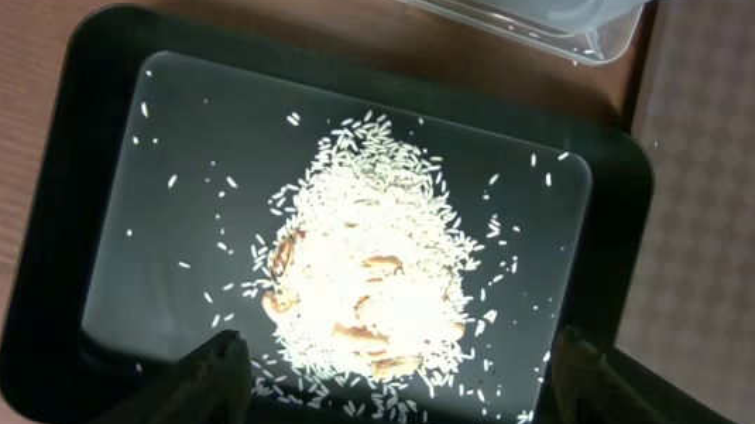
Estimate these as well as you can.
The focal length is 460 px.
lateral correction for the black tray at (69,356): 16.5 cm left
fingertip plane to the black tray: 9.8 cm
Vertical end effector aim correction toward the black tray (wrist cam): down
